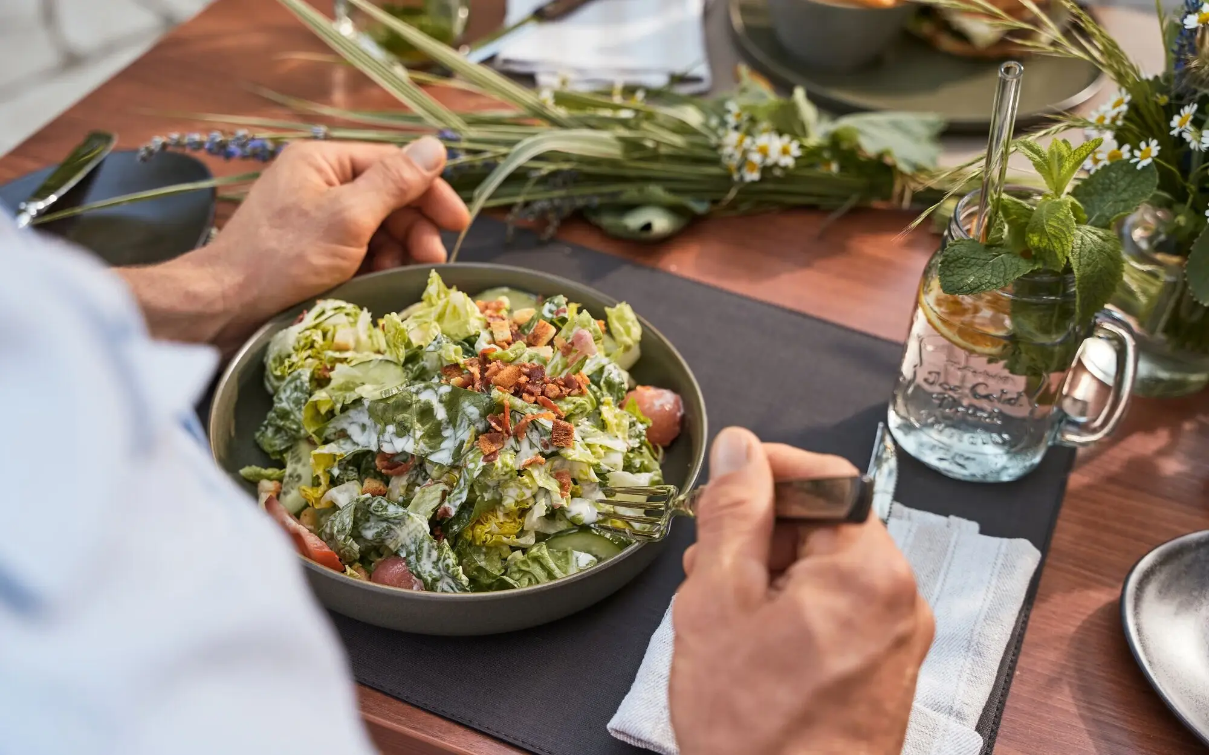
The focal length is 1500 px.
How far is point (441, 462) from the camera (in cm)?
67.8
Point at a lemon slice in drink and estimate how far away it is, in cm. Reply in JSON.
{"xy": [967, 320], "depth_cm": 70.4}
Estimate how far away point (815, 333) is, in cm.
84.5
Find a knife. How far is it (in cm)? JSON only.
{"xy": [66, 176], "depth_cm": 87.7}
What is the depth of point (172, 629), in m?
0.44
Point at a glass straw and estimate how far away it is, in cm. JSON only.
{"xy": [998, 144], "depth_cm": 65.1}
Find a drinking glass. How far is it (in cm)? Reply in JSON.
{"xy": [998, 372], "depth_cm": 71.0}
